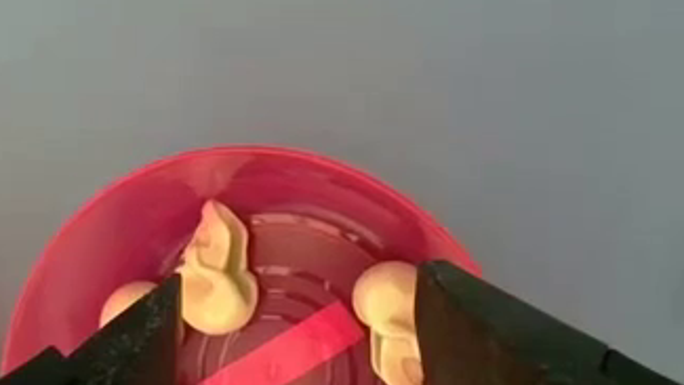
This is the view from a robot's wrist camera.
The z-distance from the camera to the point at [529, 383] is 8 cm.
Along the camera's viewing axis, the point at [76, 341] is 16 cm out.
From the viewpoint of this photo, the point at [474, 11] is 18 cm away.
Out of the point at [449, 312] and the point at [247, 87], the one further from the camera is the point at [247, 87].
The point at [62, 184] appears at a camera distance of 19 cm.
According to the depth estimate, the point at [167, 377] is 9 cm from the camera.
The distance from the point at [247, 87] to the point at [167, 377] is 11 cm.
